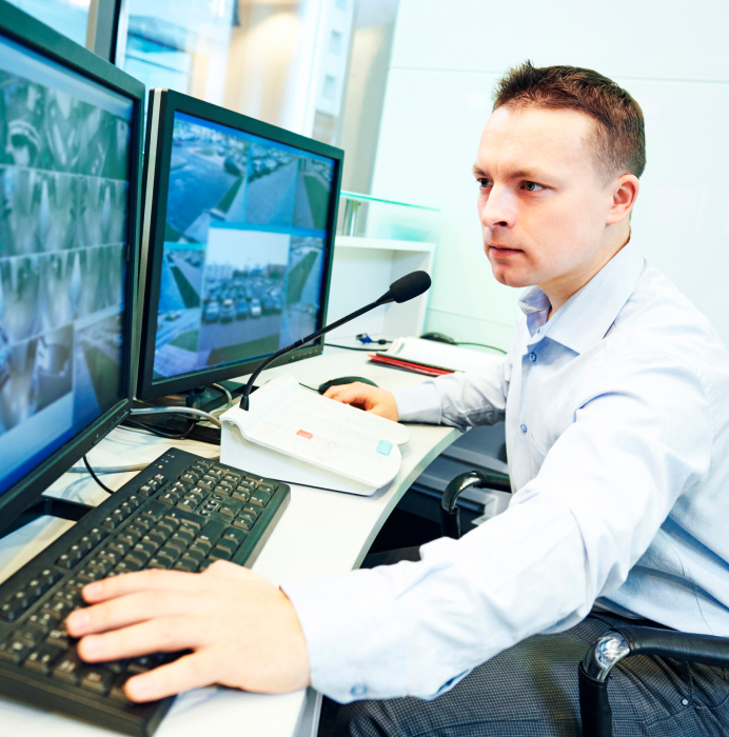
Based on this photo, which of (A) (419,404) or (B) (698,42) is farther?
(B) (698,42)

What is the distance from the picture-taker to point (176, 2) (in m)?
2.10

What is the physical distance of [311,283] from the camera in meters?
1.25

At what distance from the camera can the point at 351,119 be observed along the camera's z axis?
98.7 inches

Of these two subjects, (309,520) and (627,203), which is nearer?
(309,520)

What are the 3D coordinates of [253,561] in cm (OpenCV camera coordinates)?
(-11, 19, 59)

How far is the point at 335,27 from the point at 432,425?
202 cm

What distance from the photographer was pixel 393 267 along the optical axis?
2.28 meters

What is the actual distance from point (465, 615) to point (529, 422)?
0.54m

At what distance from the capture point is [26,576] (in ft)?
1.53

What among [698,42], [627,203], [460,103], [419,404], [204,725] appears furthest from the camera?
[460,103]

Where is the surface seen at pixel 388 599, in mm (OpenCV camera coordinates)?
(20, 195, 516)

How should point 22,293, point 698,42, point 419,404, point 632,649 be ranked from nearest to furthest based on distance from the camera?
1. point 22,293
2. point 632,649
3. point 419,404
4. point 698,42

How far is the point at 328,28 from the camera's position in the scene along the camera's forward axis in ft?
8.43

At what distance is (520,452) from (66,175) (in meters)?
0.80

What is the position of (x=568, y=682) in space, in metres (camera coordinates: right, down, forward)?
(0.24, 0.37, 0.72)

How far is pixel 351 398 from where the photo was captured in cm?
117

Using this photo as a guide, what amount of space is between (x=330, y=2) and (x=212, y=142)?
205cm

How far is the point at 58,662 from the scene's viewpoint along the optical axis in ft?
1.32

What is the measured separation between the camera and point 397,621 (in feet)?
1.67

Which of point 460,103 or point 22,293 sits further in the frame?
point 460,103

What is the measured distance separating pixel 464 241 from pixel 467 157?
305 millimetres

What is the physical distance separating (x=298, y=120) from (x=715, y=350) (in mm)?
2267
